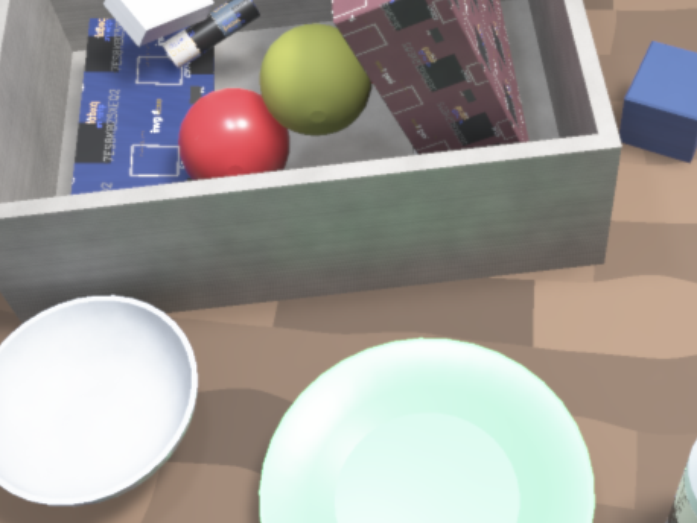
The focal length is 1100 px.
1. How far away from the viewer does the bowl at (84, 402) sit? [inches]
That's 27.1 in.
2. What's the camera's distance to the spot at (337, 140)? [inches]
Maybe 30.9 in.
3. For the spot at (443, 102) and the block at (670, 101), whose distance to the camera is larger?
The block at (670, 101) lies farther out.
4. Measure the block at (670, 101) to the spot at (337, 140), straight line. [inches]
9.1 in
5. how far away is the spot at (17, 421) from the camera in this shot
[inches]
Approximately 26.5 in.
6. how far the spot at (117, 271) from the spot at (387, 145)
[inches]
I'd say 8.5 in.
7. Is the spot at (387, 145) further back in the scene than the spot at (471, 140)?
Yes.
